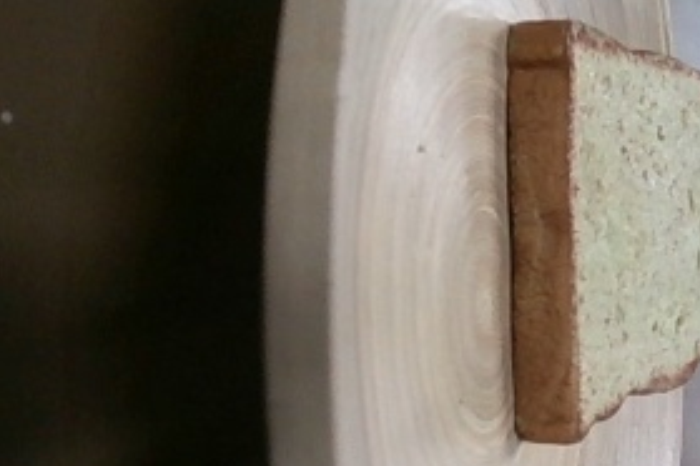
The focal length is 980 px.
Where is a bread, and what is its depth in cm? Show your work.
Pixel: (623, 136)
Edge pixels: (622, 46), (622, 399)
Size in the image = 399 - 46 = 353 px
Actual size ≈ 10.3 cm
Depth = focal length × actual size / size in the image = 980 × 10.3 / 353 = 28.6 cm
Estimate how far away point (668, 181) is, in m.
0.315
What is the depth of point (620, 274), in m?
0.285
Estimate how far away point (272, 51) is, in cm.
18.7
